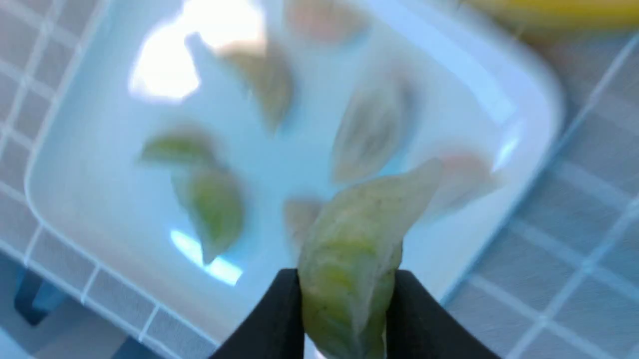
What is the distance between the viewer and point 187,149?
0.27 metres

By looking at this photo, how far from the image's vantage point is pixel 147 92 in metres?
0.27

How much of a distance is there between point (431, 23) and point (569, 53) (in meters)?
0.07

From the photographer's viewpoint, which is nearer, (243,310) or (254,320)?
(254,320)

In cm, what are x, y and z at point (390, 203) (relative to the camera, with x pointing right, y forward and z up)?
(1.4, 10.1, -0.3)

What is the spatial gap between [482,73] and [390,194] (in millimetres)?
145

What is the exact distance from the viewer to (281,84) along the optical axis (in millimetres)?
248

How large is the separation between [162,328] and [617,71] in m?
0.30

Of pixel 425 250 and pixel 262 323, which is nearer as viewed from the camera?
pixel 262 323

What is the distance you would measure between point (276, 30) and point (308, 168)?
0.08 metres

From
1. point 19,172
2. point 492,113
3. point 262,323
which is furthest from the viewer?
point 19,172

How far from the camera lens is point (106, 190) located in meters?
0.28

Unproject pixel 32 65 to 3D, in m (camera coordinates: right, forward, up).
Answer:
(-0.188, 0.287, 0.078)

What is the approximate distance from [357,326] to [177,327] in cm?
24.0

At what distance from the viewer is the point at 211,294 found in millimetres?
284

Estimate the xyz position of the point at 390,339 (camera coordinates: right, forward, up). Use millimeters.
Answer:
(15, 109, -37)

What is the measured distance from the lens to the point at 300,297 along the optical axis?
0.10 metres

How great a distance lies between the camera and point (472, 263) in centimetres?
25.1

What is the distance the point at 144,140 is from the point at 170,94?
33 mm

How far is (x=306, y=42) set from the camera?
0.24 m

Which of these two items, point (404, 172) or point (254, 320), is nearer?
point (254, 320)

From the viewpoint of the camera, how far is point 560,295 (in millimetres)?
244

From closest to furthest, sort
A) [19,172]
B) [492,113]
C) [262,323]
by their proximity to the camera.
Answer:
[262,323], [492,113], [19,172]
